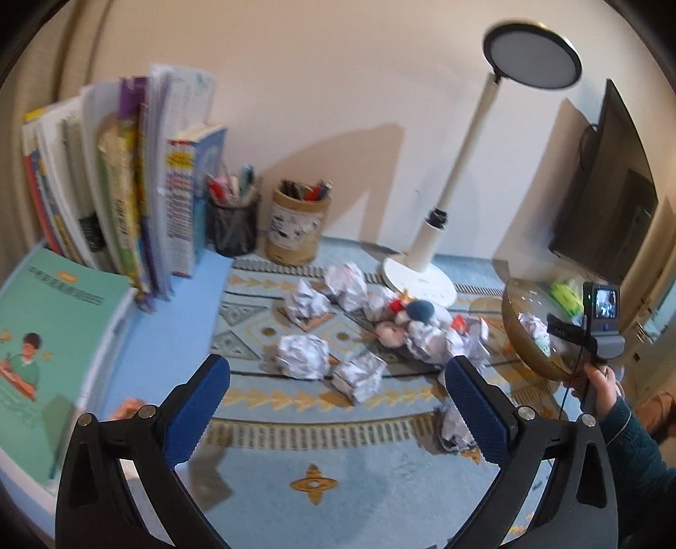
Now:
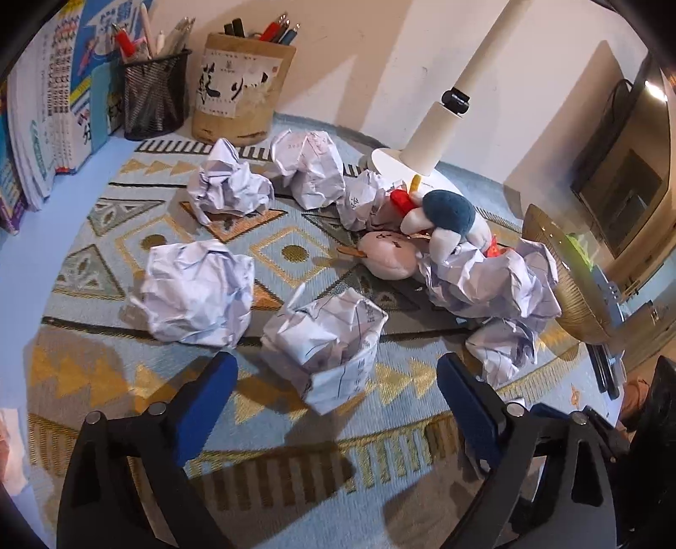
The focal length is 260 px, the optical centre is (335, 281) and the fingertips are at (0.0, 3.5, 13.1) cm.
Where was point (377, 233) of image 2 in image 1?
[385, 323]
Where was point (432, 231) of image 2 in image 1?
[409, 322]
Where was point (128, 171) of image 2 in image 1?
[234, 283]
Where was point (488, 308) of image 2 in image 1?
[441, 358]
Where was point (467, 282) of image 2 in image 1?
[427, 346]
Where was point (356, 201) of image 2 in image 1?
[373, 306]
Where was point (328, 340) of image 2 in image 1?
[361, 373]
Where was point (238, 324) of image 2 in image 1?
[323, 369]
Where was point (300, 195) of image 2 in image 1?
[343, 303]
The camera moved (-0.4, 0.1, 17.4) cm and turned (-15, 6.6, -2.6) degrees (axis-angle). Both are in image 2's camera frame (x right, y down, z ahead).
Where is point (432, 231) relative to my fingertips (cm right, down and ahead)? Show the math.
Match in image 1: (409, 322)
Lens distortion: small
Corrected for the turn = (409, 322) rotated by (15, -6.6, 2.6) degrees = (377, 256)
Disparity in x = 377 - 432 = -55 px
Pixels from centre = 377 - 335 = 42 px
Depth = (focal length × move right - pixels from centre × move ahead) / disparity = (260 × (-0.4) - 42 × 17.4) / (-55) = (-104 - 730.8) / (-55) = -834.8 / (-55) = 15.2 cm
Right of the camera ≈ 6.0 cm
Down from the camera ≈ -3.1 cm
Offset = (right, down, depth) - fingertips = (6.0, -3.1, 15.2) - (0.0, 3.5, 13.1) = (6.0, -6.6, 2.1) cm
Between the fingers? no
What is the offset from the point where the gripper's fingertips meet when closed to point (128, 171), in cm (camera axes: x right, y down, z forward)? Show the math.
Match in image 1: (234, 283)
Lens distortion: too large to triangulate
Depth ≈ 16.2 cm
Right of the camera ≈ -18.7 cm
Down from the camera ≈ -10.0 cm
Offset = (right, down, depth) - fingertips = (-18.7, -10.0, 16.2) - (0.0, 3.5, 13.1) = (-18.7, -13.5, 3.1) cm
Between the fingers? no
